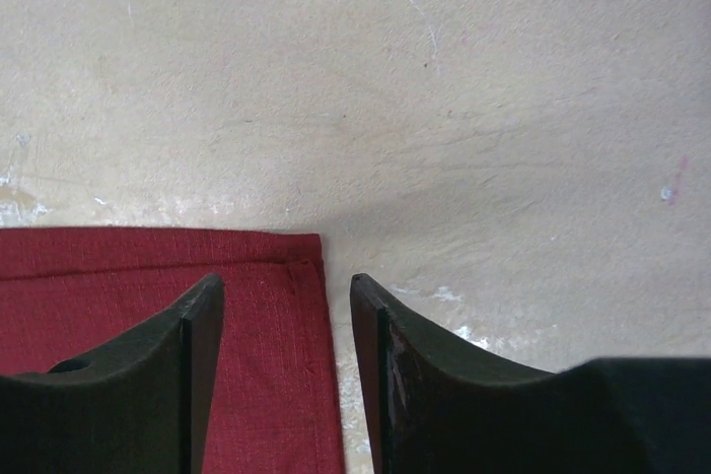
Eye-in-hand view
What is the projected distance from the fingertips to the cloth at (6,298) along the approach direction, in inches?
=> Roughly 1.0 in
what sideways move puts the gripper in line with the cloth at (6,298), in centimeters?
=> Left by 13.4 cm
